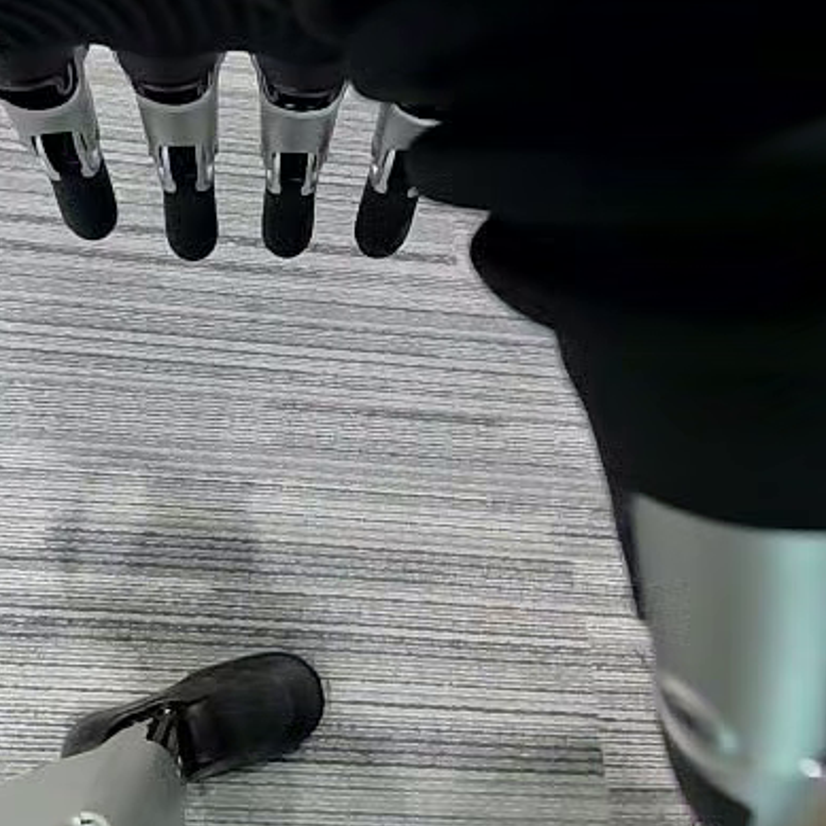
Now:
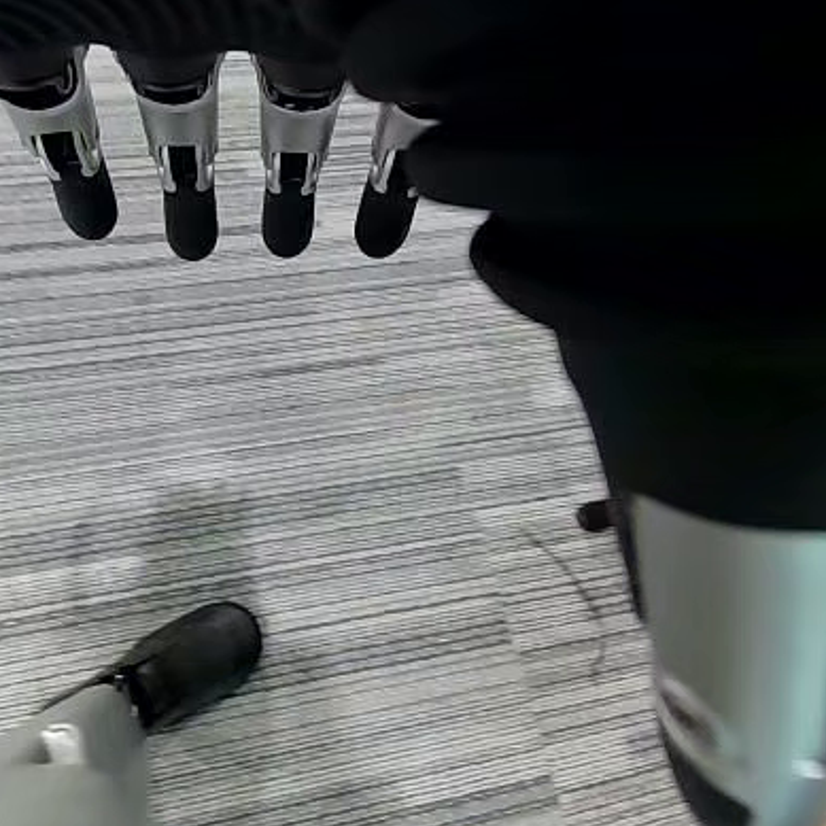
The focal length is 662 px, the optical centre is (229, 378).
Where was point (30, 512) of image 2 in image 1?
[101, 508]
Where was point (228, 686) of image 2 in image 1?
[278, 749]
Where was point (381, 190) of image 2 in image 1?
on the gripper
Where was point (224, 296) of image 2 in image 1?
[345, 319]
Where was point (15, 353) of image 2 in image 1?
[116, 338]
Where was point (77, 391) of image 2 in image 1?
[171, 390]
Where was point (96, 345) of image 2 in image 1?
[199, 345]
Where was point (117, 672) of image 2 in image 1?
[164, 705]
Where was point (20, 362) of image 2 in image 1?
[119, 347]
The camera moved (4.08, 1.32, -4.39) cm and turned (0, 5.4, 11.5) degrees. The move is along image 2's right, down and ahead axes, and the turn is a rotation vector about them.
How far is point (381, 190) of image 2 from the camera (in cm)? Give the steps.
Match in image 1: it moves with the camera, so can't triangulate
Depth ≈ 16.4 cm
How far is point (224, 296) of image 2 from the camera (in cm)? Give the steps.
Match in image 1: (345, 319)
Lens distortion: small
Without the rotation = (345, 319) rotated by (0, -5.4, -11.5) degrees = (268, 304)
Disparity in x = 268 - 224 = 44 px
Pixels from centre = 268 - 229 = 39 px
Depth = (focal length · move right - pixels from centre · move ahead) / disparity = (662 · 4.08 - 39 · (-4.39)) / 44 = (2700.96 - (-171.21)) / 44 = 2872.17 / 44 = 65.3 cm
